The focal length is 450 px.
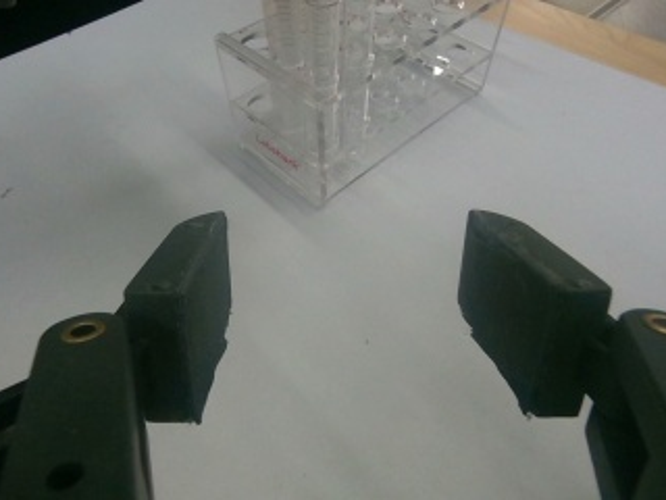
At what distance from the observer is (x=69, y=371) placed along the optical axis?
6.1 cm

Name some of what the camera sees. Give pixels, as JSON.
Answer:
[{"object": "clear rack", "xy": [356, 94]}]

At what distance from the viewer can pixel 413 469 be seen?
178 mm

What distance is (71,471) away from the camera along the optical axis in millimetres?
49

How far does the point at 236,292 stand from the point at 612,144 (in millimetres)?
247

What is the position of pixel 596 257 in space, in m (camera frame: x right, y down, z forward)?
(0.135, 0.004, 0.238)

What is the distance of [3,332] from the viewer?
21.0cm

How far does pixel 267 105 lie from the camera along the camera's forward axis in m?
0.234

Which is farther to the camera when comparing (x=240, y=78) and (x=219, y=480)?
(x=240, y=78)

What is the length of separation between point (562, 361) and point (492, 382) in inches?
5.12

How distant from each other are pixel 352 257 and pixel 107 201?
0.148 m

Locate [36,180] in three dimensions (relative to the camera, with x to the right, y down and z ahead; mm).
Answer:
(-183, -43, 270)

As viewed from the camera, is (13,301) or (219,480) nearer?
(219,480)

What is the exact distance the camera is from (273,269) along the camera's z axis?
23.3 cm

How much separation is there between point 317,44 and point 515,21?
0.941ft

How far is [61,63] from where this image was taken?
0.346 meters

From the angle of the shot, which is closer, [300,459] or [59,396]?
[59,396]

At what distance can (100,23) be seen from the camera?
0.382 metres
